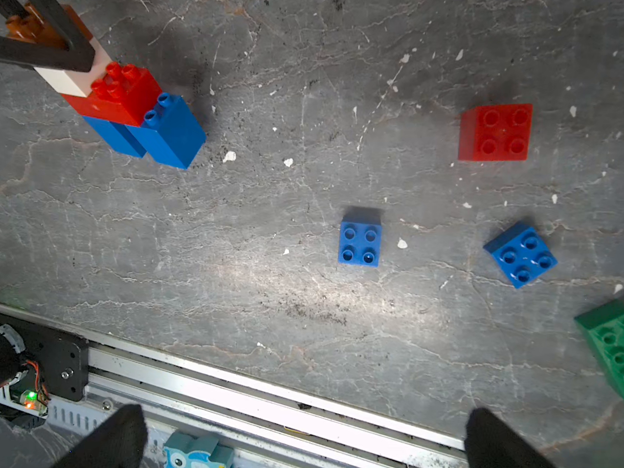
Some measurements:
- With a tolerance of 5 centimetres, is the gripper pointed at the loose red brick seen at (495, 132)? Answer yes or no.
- no
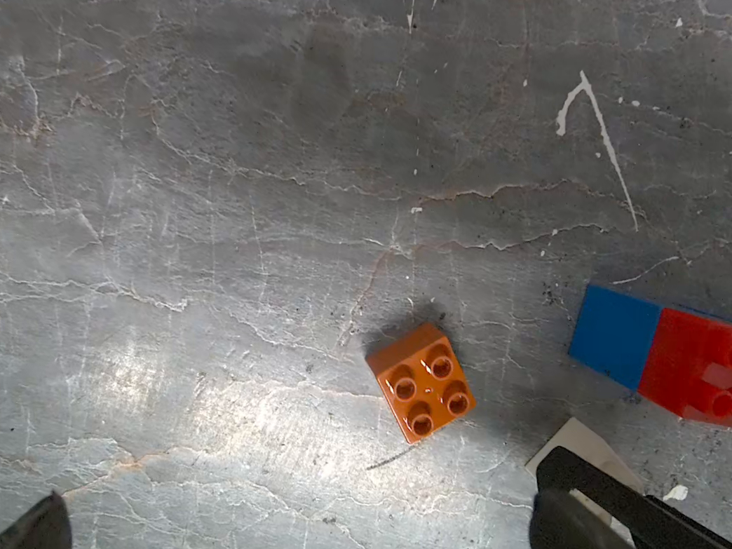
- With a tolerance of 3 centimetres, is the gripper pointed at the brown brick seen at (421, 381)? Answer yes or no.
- no
